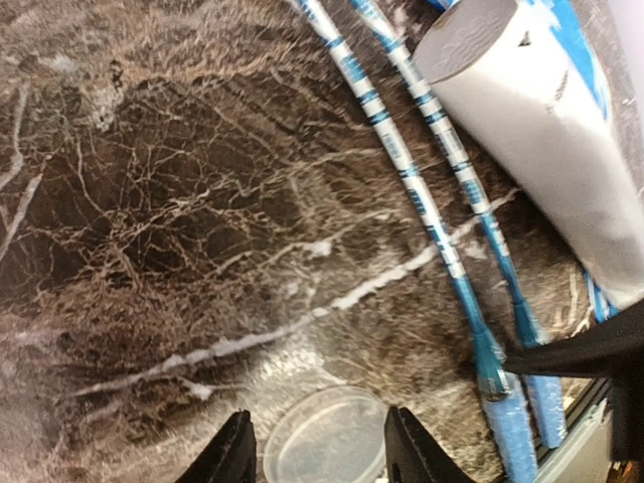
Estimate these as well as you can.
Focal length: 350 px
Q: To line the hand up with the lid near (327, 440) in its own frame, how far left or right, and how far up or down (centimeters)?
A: Right 0.4 centimeters / down 5.2 centimeters.
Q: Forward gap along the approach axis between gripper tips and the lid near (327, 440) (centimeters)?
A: 2.9 centimeters.
